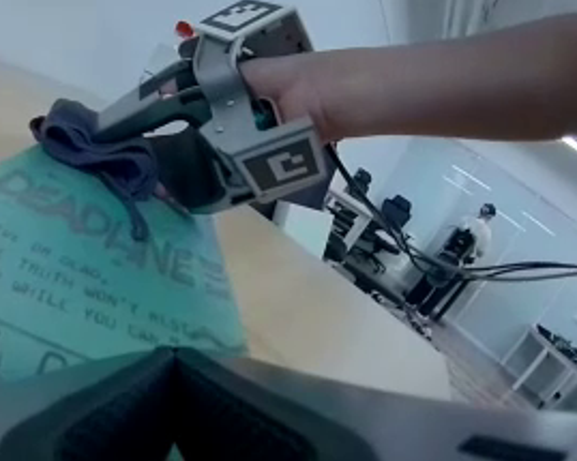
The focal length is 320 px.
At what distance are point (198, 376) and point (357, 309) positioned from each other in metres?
0.388

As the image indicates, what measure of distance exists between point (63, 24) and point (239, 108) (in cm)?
75.1

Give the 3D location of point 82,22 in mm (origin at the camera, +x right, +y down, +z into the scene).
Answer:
(-488, -540, 604)

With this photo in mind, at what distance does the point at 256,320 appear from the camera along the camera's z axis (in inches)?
10.43

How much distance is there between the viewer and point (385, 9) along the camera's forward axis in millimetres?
2146

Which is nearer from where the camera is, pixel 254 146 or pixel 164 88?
pixel 254 146

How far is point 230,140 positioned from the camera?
0.625 ft

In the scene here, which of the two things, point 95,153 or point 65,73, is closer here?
point 95,153

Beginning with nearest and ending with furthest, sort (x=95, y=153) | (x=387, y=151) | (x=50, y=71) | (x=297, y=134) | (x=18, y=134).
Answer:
(x=297, y=134)
(x=95, y=153)
(x=18, y=134)
(x=50, y=71)
(x=387, y=151)

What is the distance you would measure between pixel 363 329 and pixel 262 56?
32.5 centimetres

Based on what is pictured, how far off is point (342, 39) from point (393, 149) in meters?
2.994

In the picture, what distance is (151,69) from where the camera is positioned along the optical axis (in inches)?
17.27

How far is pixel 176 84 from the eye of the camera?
8.58 inches

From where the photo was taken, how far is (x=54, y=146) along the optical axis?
0.200 m

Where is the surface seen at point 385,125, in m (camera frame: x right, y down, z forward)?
(0.069, -0.069, 0.226)

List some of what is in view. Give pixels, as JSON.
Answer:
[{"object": "teal book", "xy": [26, 269]}]

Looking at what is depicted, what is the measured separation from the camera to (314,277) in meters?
0.460

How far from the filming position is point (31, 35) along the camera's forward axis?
50.8cm
